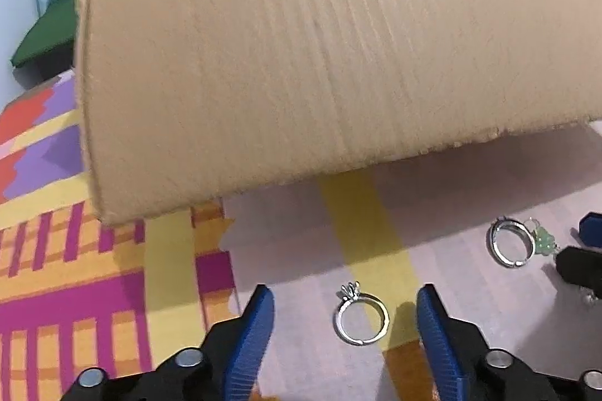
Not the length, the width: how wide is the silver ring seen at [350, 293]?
0.021 m
